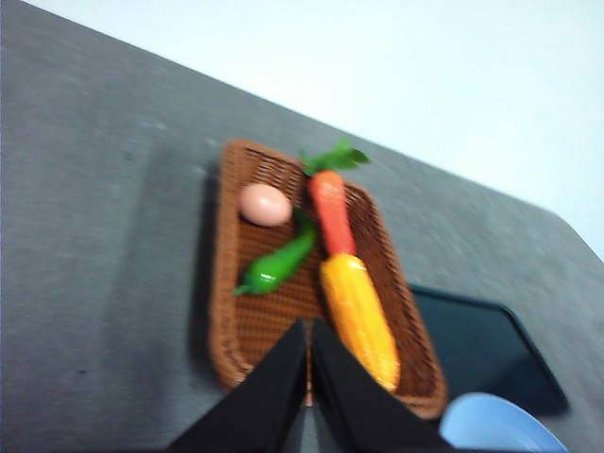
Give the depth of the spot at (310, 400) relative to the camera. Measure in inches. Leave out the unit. 5.1
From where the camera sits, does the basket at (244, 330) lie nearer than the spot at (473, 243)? yes
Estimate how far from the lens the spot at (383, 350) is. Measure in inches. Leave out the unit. 14.0
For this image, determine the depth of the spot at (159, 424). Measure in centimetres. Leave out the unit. 28.2
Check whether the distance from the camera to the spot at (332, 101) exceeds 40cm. yes
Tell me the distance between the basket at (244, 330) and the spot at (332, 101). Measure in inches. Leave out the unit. 20.8
